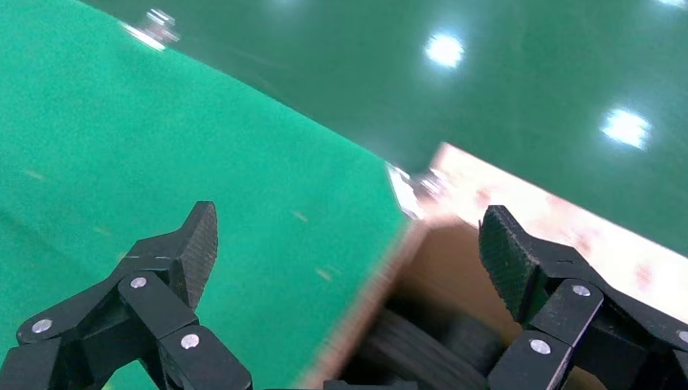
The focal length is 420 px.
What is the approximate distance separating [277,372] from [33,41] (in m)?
0.66

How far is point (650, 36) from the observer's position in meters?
0.64

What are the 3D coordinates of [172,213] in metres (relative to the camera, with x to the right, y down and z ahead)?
(-0.226, 0.024, 0.539)

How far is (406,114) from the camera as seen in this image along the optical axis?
0.60 m

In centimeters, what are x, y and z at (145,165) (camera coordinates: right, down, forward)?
(-27.6, -4.1, 56.7)

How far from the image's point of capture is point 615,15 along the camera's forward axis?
0.65 metres

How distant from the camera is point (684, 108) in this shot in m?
0.59

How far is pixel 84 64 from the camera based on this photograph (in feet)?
2.10

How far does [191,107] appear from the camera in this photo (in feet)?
1.97

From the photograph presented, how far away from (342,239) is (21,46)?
0.62 metres

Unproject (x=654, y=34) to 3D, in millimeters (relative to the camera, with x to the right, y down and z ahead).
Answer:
(464, -241, 639)

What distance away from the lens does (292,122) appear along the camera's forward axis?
589mm

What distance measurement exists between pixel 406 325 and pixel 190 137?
1.264 feet

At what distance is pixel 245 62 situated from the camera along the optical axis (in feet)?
2.07

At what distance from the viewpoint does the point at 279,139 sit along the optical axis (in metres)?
0.58

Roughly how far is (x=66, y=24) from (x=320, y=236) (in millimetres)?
573

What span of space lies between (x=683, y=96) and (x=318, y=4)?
0.55m
